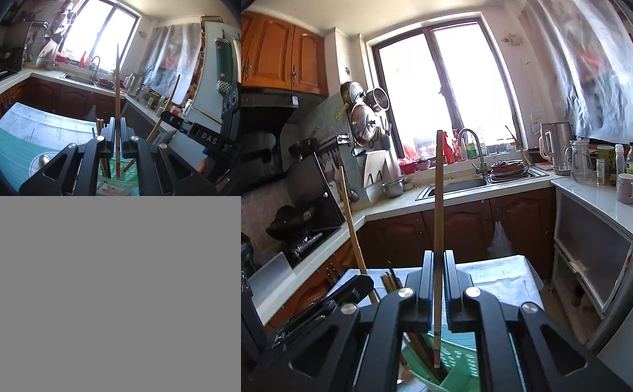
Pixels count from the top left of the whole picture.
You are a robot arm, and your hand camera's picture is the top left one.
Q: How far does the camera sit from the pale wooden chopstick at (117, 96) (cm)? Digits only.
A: 12.2
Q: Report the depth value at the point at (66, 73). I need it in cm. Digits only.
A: 112.7
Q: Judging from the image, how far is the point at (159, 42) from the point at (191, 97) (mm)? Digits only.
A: 1082
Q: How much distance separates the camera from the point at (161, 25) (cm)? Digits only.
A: 128.7
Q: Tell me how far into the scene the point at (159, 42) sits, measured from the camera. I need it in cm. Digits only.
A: 124.1
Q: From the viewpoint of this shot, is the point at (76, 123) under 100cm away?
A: Yep.
